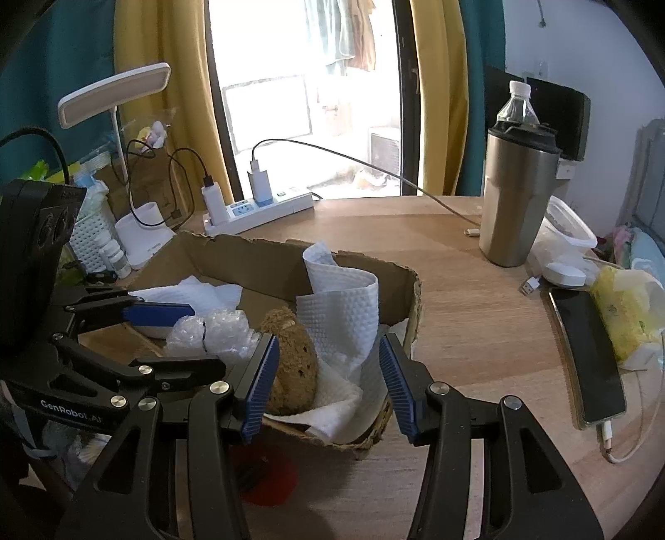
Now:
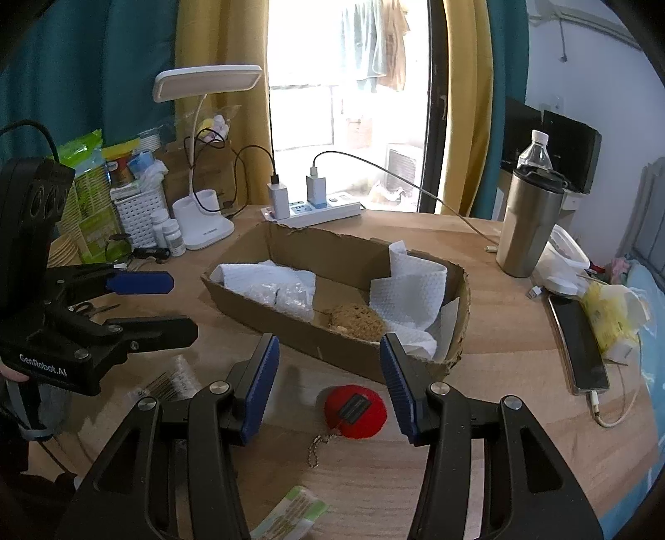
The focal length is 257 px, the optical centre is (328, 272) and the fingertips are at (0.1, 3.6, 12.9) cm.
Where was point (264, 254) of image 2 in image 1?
[187, 270]
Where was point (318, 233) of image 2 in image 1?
[230, 240]
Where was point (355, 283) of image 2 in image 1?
[285, 295]
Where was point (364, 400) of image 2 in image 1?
[256, 470]
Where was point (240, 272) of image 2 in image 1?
[145, 299]
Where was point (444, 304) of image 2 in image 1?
[386, 328]
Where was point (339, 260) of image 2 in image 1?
[262, 269]
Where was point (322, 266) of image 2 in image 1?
[247, 277]
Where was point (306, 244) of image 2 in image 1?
[224, 254]
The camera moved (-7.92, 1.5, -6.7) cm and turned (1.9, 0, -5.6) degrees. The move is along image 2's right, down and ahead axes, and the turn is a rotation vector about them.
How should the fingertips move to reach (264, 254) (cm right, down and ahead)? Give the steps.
In image 1: (187, 270)
Lens distortion: too large to triangulate
Estimated depth: about 35.0 cm
Right of the camera: about -9.0 cm
Down from the camera: about -2.4 cm
Offset = (right, down, depth) - fingertips = (-9.0, -2.4, 35.0) - (0.1, 3.6, 12.9) = (-9.1, -6.0, 22.1) cm
Between the fingers? no
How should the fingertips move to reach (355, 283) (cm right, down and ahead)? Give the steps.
In image 1: (285, 295)
Lens distortion: small
Without the rotation = (285, 295) rotated by (-1.9, 0, 5.6) degrees = (282, 299)
Disparity in x = 282 - 355 = -73 px
Pixels from centre = 282 - 328 = -46 px
Depth = (focal length * move right - pixels from centre * move ahead) / disparity = (257 * (-7.92) - (-46) * (-6.7)) / (-73) = (-2035.44 - 308.2) / (-73) = -2343.64 / (-73) = 32.1 cm
Right of the camera = (x - centre x) * depth / focal length = (355 - 328) * 32.1 / 257 = 3.4 cm
Down from the camera = (y - centre y) * depth / focal length = (283 - 272) * 32.1 / 257 = 1.4 cm
Offset = (right, down, depth) - fingertips = (3.4, 1.4, 32.1) - (0.1, 3.6, 12.9) = (3.3, -2.2, 19.2) cm
Between the fingers? no
